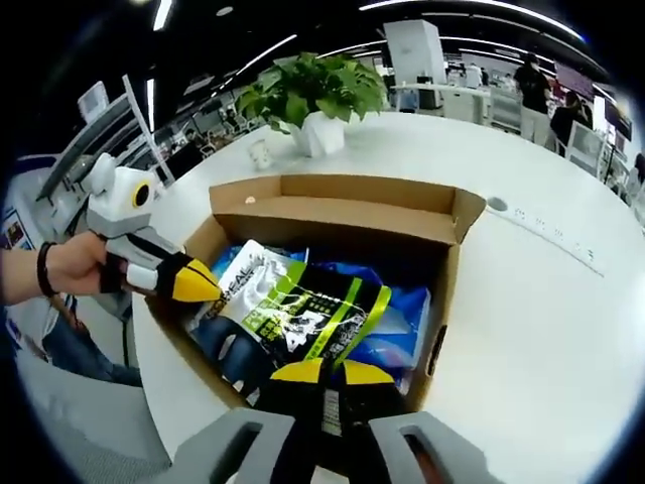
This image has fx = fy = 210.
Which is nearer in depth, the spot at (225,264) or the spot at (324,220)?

The spot at (324,220)

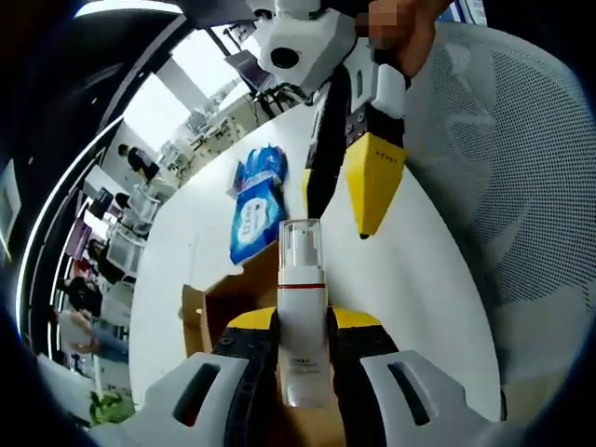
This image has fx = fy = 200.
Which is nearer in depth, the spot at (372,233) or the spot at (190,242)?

The spot at (372,233)

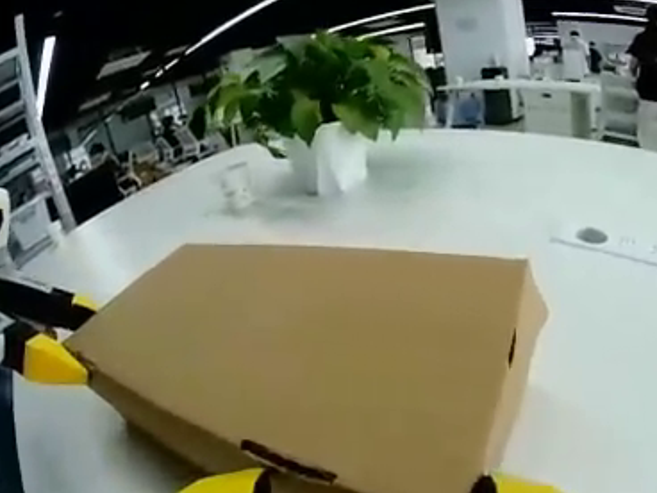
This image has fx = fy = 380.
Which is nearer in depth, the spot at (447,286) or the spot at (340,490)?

The spot at (340,490)

